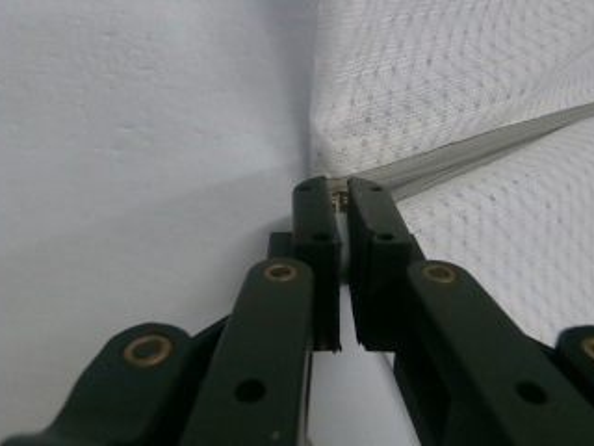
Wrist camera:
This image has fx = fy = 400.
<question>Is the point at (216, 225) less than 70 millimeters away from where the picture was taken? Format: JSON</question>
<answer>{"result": false}</answer>
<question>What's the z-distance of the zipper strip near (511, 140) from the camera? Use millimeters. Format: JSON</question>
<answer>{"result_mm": 168}</answer>
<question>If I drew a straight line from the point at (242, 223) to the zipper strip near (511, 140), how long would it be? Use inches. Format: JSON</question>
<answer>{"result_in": 4.9}</answer>
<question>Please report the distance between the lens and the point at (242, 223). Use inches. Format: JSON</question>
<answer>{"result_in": 4.4}</answer>
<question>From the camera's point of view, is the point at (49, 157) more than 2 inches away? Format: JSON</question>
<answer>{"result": true}</answer>
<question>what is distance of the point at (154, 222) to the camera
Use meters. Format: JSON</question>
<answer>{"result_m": 0.103}</answer>
